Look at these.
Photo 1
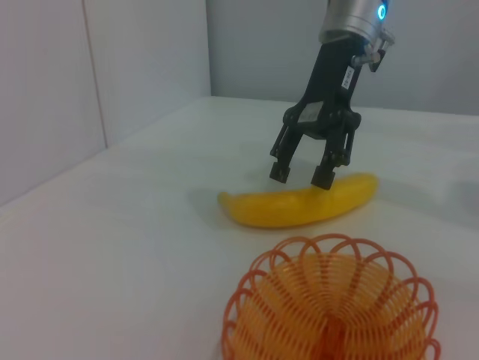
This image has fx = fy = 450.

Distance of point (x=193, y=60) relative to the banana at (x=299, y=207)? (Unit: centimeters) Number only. 54.6
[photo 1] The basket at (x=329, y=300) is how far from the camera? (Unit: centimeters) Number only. 33.9
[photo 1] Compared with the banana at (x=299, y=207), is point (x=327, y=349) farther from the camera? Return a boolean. False
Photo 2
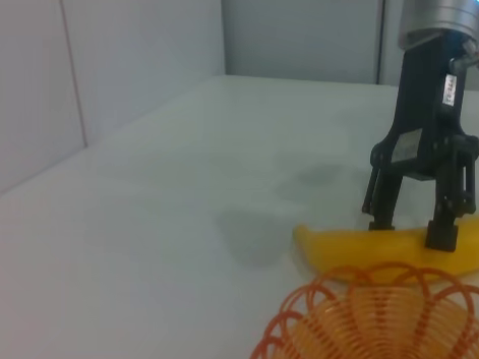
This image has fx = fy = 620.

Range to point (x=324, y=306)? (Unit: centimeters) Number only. 34.3
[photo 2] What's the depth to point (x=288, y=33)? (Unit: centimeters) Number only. 95.4
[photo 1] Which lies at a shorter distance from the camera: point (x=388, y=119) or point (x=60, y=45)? point (x=60, y=45)
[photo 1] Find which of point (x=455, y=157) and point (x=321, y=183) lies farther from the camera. point (x=455, y=157)
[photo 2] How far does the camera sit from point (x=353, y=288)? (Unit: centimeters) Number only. 35.8
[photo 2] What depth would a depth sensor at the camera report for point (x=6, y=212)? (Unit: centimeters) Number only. 56.8
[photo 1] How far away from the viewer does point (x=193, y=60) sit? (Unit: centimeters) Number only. 91.3
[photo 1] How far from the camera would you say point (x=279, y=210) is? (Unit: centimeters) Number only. 45.7
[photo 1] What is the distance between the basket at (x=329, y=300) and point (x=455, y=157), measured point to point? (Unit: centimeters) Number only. 39.2
